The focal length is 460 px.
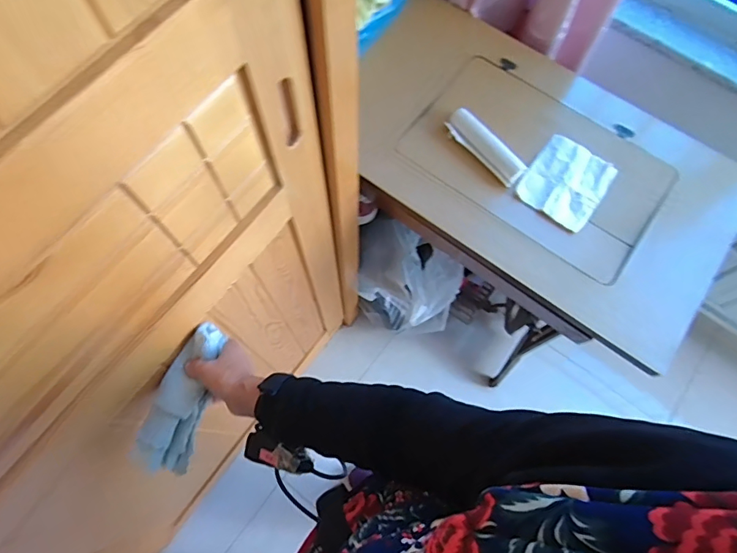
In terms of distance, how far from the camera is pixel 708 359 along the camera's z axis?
147.1 cm

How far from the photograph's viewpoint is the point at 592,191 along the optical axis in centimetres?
78.8

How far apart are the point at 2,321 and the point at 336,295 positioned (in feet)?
2.667

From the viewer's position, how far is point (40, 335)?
1.253ft

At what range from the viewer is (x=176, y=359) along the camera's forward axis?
23.47 inches

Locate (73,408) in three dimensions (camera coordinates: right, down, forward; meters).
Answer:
(-0.314, 0.140, 0.489)

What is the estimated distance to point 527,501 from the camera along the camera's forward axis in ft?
0.639

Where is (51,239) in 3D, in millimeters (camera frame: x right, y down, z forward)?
(-228, -27, 330)

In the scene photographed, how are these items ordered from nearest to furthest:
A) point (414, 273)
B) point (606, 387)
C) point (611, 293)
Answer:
1. point (611, 293)
2. point (414, 273)
3. point (606, 387)

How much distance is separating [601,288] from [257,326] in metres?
0.558

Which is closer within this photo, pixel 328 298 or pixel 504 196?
pixel 504 196

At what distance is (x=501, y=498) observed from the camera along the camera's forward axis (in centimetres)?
20.7

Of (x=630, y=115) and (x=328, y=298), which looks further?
(x=328, y=298)

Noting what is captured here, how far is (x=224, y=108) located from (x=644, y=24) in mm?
1021

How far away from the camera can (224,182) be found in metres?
0.470

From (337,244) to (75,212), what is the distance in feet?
1.792

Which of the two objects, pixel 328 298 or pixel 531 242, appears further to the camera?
pixel 328 298

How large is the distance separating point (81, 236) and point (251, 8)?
0.710ft

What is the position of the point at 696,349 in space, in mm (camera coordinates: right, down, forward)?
(1033, 229, 1472)

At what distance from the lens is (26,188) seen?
0.953 feet

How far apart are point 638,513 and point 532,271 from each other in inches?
22.93

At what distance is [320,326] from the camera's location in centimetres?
119.7

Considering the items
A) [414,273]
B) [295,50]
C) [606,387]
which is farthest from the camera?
[606,387]
